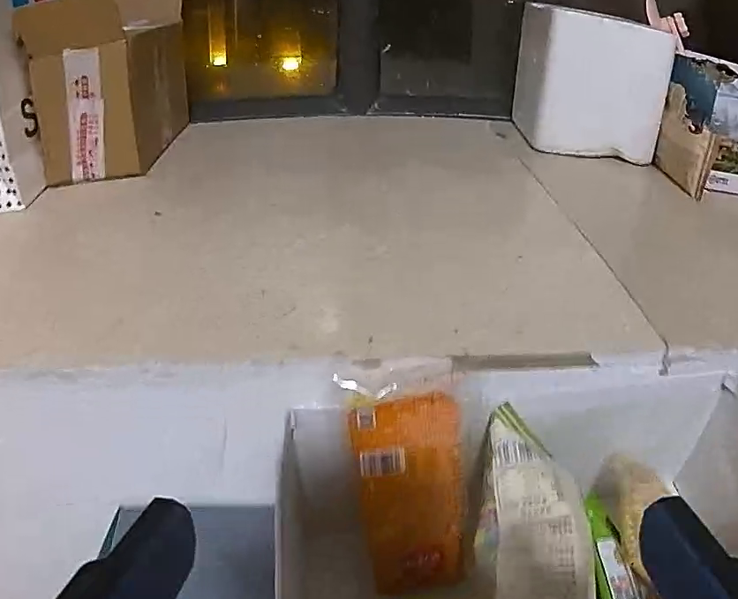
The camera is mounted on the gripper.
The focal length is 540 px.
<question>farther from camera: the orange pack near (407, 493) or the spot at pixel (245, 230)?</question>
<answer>the spot at pixel (245, 230)</answer>
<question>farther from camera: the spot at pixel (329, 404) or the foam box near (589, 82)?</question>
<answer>the foam box near (589, 82)</answer>
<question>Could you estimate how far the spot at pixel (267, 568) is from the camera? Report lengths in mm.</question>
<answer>314 mm</answer>
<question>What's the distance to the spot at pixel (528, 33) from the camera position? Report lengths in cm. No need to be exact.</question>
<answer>61 cm</answer>
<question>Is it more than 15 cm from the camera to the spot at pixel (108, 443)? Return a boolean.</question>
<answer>true</answer>
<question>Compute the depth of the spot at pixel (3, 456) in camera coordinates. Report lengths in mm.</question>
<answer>321 mm</answer>
